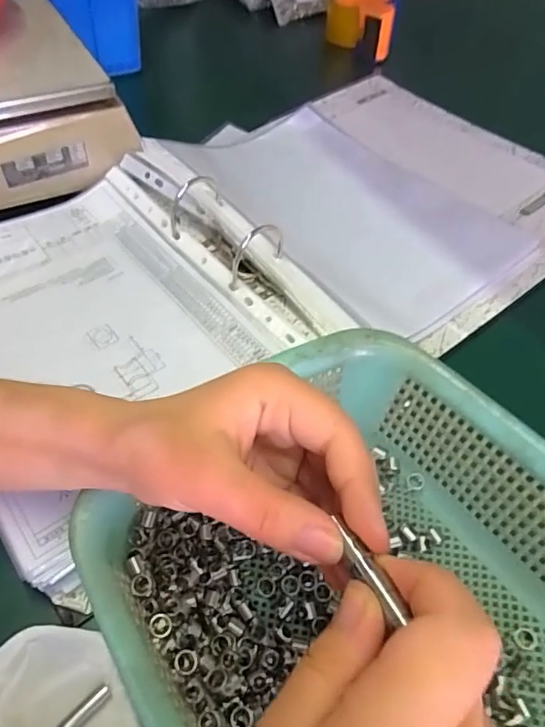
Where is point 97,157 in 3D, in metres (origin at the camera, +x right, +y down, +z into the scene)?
(-0.165, -0.190, 0.483)

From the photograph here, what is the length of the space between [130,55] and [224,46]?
233 millimetres

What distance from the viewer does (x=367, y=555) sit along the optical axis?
0.182m

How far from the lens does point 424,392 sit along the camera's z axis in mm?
322

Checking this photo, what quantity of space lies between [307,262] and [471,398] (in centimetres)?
18.8

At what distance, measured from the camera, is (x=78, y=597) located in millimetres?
286

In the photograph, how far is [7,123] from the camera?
0.421 metres

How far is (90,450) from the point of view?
0.220 m

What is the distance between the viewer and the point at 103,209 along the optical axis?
0.477m

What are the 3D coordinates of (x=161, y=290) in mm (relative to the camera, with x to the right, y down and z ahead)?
(-93, -59, 425)

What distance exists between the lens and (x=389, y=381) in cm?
33.5

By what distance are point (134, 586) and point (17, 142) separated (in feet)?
1.235

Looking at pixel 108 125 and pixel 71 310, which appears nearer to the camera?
pixel 71 310

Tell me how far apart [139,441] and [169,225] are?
11.86 inches

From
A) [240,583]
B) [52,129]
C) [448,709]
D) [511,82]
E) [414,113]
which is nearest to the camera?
[448,709]

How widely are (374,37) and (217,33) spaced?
0.273 metres

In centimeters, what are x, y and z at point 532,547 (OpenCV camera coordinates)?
(13.5, 9.9, 30.3)

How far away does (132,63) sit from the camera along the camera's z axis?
693 millimetres

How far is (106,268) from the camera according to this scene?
0.438 meters

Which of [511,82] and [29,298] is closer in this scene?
[29,298]

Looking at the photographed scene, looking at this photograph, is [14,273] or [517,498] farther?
[14,273]

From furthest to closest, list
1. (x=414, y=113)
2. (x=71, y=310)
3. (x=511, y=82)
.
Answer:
(x=511, y=82), (x=414, y=113), (x=71, y=310)
